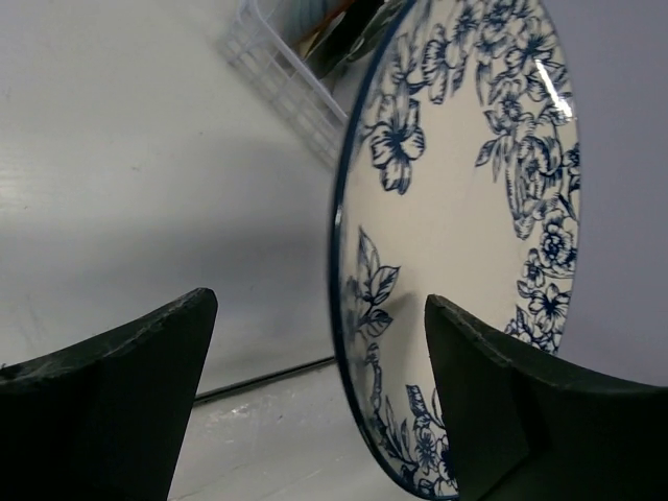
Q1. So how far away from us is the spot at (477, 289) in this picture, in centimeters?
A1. 19.1

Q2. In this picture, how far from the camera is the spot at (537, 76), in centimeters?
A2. 18.5

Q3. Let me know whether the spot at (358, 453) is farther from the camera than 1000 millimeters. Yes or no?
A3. no

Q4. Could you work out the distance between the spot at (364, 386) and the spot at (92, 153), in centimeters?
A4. 35.0

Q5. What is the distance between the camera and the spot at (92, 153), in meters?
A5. 0.363

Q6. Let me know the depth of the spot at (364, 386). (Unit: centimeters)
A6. 13.0

